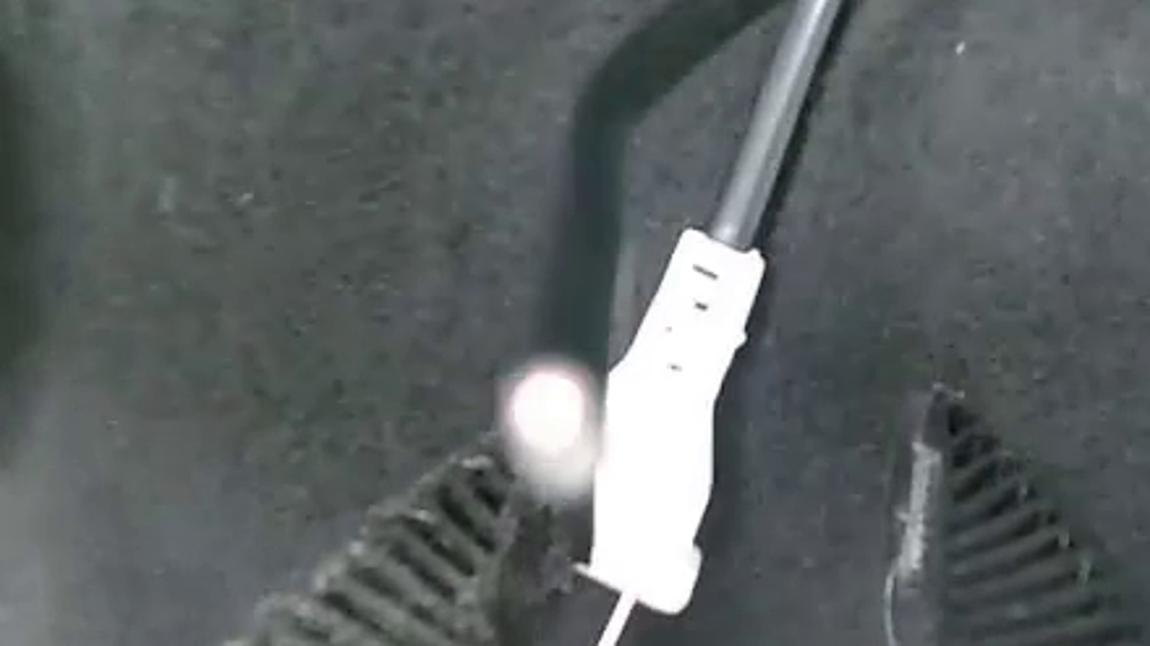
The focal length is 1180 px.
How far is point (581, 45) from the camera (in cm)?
12.5
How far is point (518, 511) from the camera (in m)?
0.111
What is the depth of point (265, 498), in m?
0.144
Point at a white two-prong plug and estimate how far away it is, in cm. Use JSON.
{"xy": [654, 472], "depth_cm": 13.5}
